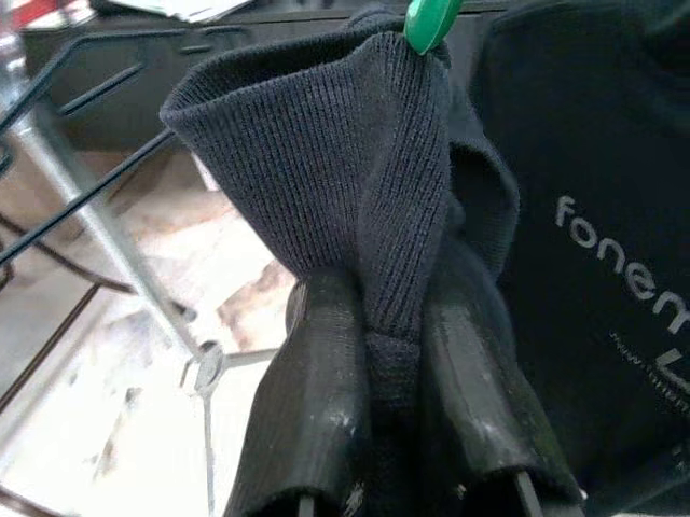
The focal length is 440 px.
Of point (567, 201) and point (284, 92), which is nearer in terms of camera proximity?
point (284, 92)

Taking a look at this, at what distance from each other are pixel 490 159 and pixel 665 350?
11.93 inches

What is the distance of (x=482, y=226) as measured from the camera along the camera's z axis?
0.12 meters

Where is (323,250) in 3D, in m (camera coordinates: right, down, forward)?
(-0.006, -0.001, 0.093)

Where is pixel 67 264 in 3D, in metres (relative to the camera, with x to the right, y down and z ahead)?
(-0.625, 0.018, 0.949)

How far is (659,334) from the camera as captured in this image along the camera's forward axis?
318 mm

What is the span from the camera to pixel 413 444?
0.07m

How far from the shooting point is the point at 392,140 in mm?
77

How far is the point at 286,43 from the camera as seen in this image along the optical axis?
90mm

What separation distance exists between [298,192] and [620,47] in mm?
263

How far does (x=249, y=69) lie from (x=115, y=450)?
95.6 centimetres

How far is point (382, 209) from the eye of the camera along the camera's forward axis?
0.08 meters

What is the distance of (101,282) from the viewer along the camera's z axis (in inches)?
38.33

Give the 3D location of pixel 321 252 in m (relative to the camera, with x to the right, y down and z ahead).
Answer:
(-0.006, -0.001, 0.093)

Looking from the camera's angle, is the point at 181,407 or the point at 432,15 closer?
the point at 432,15

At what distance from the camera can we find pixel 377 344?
6.6cm

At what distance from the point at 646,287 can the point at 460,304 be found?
315 mm

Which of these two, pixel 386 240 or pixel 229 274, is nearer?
pixel 386 240

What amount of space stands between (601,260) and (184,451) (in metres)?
0.79

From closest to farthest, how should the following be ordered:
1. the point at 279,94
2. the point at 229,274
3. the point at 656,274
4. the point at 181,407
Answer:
the point at 279,94 < the point at 656,274 < the point at 181,407 < the point at 229,274

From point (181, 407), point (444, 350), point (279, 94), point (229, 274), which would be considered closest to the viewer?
point (444, 350)

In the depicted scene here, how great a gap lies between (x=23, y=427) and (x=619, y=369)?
1.07 metres

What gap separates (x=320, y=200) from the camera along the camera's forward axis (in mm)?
90
